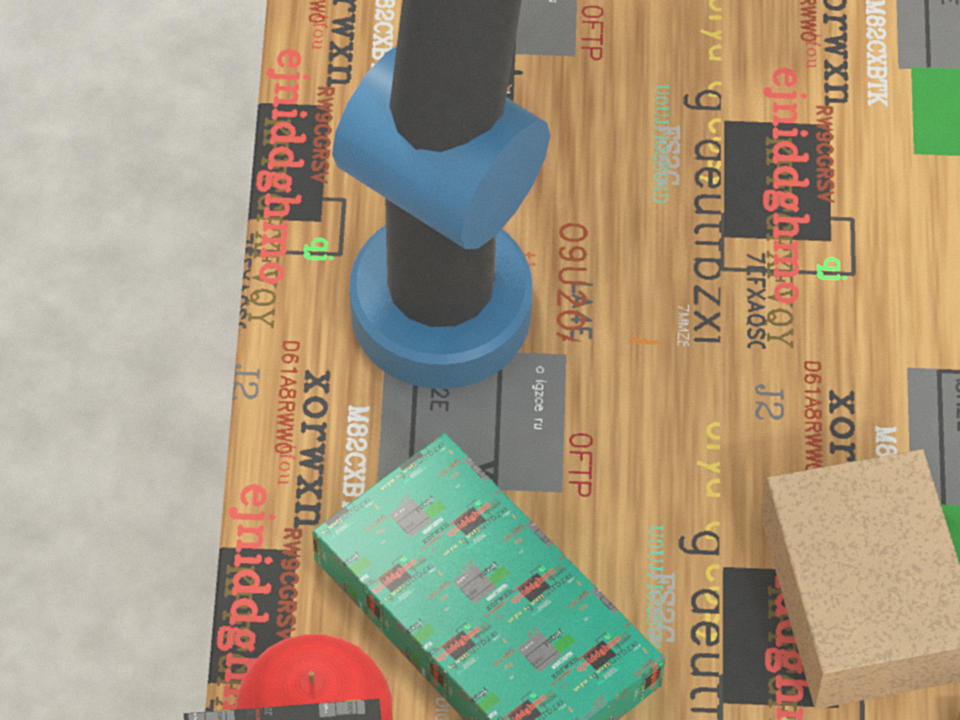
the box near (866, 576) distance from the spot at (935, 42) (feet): 1.3
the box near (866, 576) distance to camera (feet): 5.9
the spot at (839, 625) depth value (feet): 5.9
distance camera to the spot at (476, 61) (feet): 5.6
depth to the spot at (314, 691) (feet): 5.7
